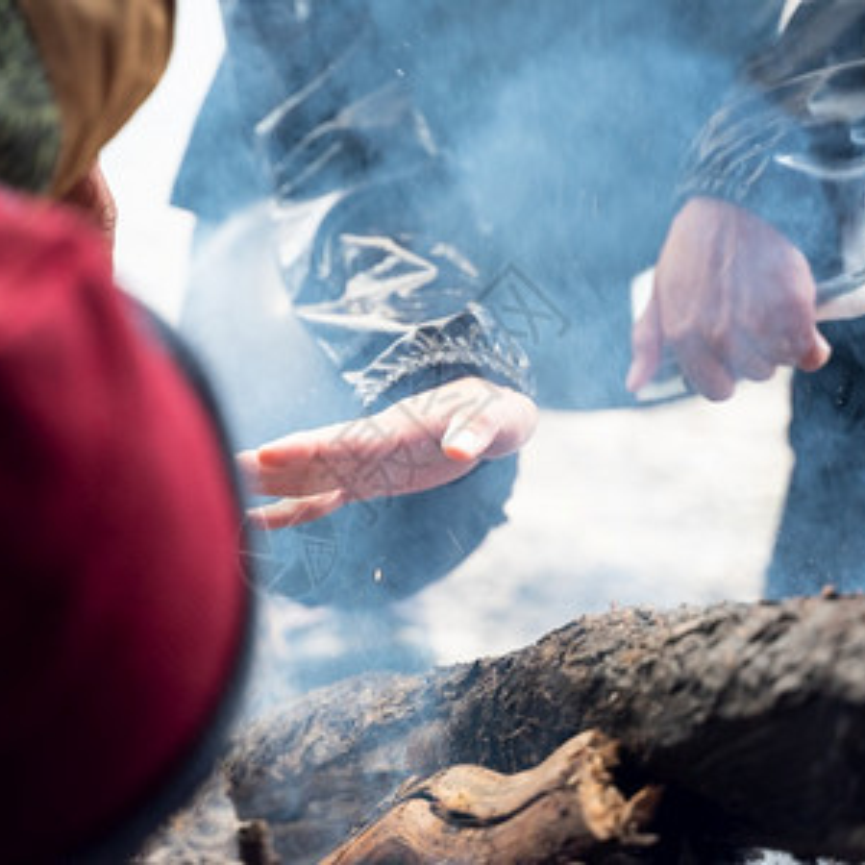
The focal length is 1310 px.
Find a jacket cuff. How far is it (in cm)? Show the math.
Pixel: (779, 177)
Endpoints: (704, 128), (849, 223)
Span in the image = sqrt((849 - 704)^2 + (223 - 128)^2) = 173 px
Physical span ≈ 10.5 cm
Depth = focal length * physical span / span in the image = 1310 * 10.5 / 173 = 79.5 cm
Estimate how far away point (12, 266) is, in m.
0.377
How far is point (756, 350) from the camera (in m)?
0.779
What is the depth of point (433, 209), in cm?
97.6
